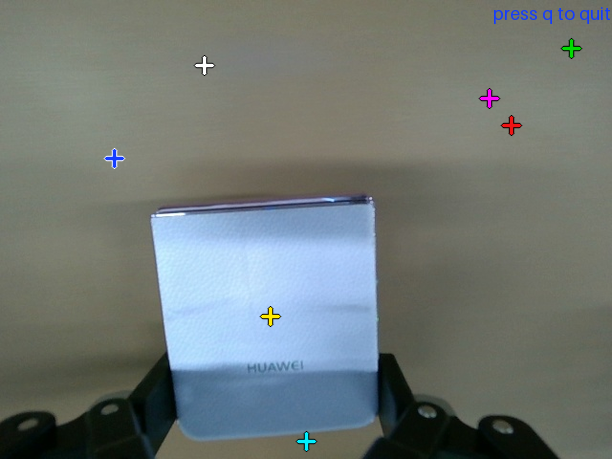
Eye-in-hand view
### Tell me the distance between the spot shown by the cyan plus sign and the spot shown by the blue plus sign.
Best guess: 183mm.

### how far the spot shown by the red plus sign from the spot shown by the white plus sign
I'd say 152mm.

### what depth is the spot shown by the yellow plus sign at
Looks like 124mm.

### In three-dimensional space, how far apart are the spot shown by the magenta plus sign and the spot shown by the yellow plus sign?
About 151mm.

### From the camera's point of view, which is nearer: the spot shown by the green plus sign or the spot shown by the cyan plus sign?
The spot shown by the green plus sign is nearer.

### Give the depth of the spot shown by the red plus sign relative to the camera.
It's 187mm away.

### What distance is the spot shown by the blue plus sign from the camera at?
Looks like 164mm.

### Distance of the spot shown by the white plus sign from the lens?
161mm, roughly.

